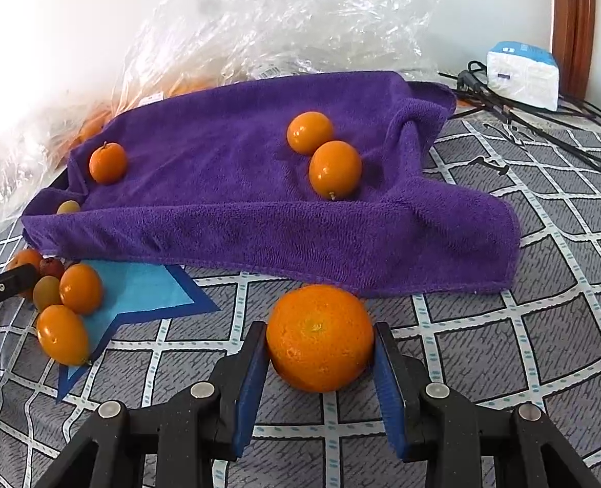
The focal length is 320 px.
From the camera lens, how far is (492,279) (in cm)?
12.5

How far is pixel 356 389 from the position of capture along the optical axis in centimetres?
11.2

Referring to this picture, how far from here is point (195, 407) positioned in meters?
0.069

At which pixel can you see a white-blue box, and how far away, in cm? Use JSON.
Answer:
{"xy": [524, 73], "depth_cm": 24.3}

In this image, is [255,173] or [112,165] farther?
[112,165]

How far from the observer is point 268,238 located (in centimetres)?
14.6

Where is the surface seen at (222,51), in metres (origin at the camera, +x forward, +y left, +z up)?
(0.358, 0.108, 0.257)

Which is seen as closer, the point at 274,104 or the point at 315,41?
the point at 274,104

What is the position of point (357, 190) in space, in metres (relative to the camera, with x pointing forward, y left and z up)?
(0.179, -0.033, 0.031)

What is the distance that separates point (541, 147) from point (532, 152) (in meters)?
0.023

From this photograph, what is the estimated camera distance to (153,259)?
178 millimetres

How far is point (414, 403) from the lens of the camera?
0.226 feet

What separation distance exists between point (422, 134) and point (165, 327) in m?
0.186

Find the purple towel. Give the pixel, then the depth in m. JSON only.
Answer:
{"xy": [237, 168], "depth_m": 0.225}

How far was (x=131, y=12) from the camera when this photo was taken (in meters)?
0.340

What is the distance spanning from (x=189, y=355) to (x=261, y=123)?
22.1cm

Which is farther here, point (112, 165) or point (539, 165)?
point (112, 165)

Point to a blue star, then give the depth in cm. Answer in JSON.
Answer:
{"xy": [135, 291], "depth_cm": 17.1}

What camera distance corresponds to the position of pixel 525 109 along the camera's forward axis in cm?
25.4

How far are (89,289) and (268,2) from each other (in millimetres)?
385
